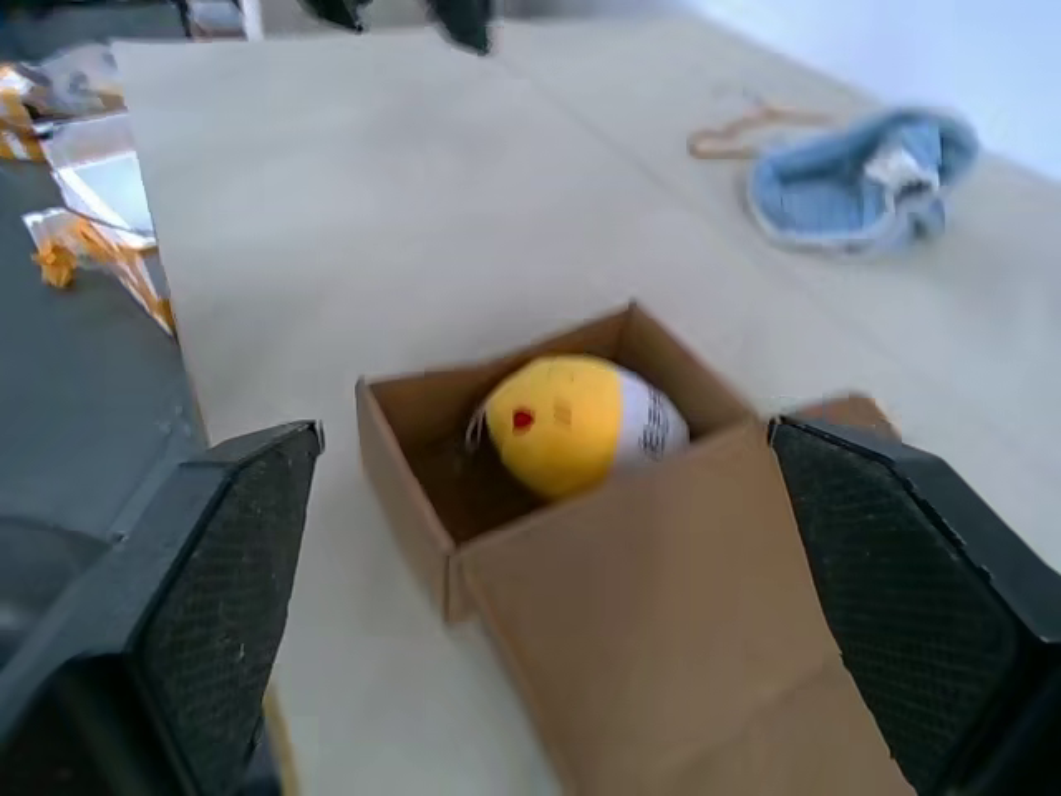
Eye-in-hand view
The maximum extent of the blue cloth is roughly 0.17 metres.
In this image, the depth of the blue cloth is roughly 0.50 metres.
